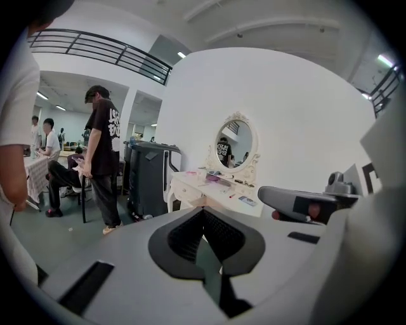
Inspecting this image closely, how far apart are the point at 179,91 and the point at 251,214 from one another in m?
2.42

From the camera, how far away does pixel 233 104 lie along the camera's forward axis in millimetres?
1058

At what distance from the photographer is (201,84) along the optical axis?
54.84 inches

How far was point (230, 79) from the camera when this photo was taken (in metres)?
1.07

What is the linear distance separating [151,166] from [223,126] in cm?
98.4

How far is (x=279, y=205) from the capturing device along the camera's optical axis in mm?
95

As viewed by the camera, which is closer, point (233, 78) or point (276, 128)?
point (276, 128)

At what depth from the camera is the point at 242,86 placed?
97.3cm

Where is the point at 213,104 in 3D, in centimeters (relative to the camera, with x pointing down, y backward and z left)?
(-80.8, -123.9, -15.4)

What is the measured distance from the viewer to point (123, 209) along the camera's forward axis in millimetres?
1141

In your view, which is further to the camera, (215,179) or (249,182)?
(215,179)

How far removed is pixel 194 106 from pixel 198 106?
0.10 m

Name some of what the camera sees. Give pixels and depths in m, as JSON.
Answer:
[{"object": "dressing table", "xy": [213, 189], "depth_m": 0.847}]

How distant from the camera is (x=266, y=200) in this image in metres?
0.12

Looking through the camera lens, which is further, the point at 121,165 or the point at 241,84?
the point at 121,165

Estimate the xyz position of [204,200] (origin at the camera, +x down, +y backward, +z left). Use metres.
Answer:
(0.353, -0.815, -0.012)

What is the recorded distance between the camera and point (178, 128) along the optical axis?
5.641ft

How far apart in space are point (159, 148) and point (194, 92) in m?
1.20
